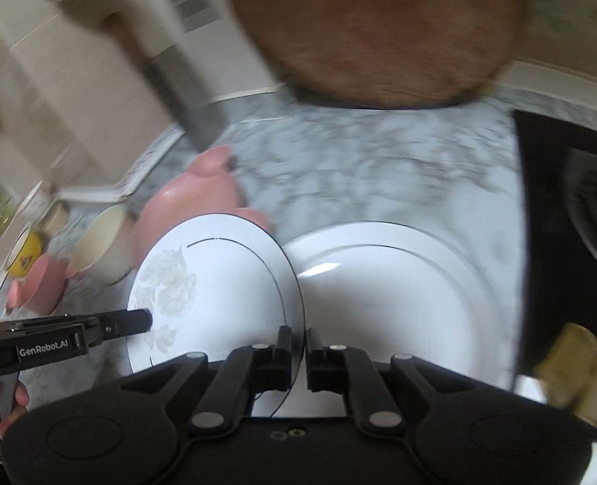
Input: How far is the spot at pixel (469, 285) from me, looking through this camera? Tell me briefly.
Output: I'd estimate 0.177 m.
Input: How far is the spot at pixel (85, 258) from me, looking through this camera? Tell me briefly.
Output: I'd estimate 0.361 m.
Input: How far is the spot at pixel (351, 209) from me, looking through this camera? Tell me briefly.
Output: I'd estimate 0.299 m.
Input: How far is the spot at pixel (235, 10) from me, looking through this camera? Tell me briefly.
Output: I'd estimate 0.307 m.
